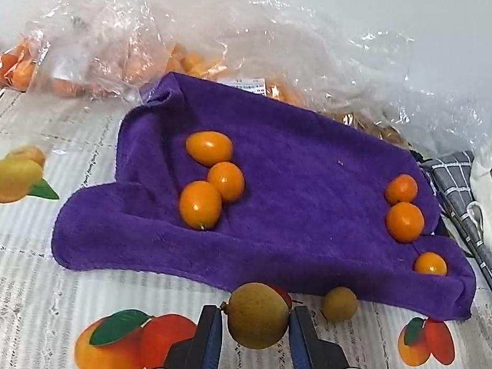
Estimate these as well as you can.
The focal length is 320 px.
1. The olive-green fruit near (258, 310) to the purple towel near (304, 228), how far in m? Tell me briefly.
roughly 0.17 m
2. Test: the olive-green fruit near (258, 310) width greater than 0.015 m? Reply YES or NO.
YES
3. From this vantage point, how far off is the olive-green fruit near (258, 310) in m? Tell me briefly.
0.12 m from the camera.
